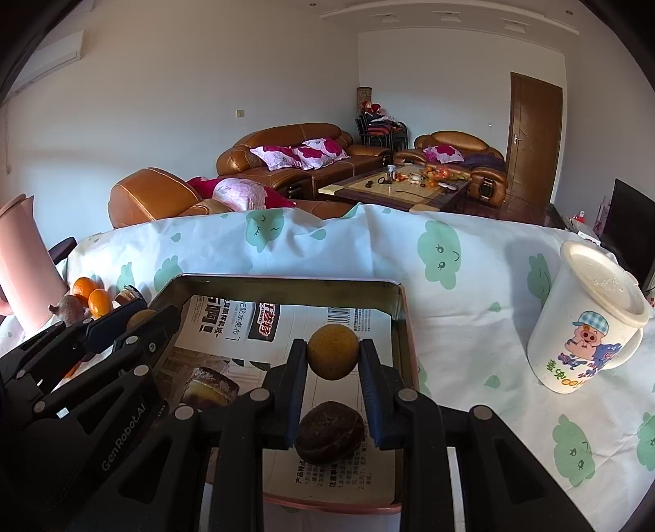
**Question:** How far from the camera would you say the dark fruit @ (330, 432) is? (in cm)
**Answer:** Roughly 10.8 cm.

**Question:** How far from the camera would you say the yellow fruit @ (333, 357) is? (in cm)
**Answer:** Roughly 10.9 cm.

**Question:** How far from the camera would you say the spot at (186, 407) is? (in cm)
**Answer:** Roughly 6.6 cm.

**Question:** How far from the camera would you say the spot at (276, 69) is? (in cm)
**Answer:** Roughly 224.8 cm.

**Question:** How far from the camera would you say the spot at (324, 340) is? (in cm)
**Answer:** Roughly 11.3 cm.

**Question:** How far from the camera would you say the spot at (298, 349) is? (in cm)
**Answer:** Roughly 10.9 cm.

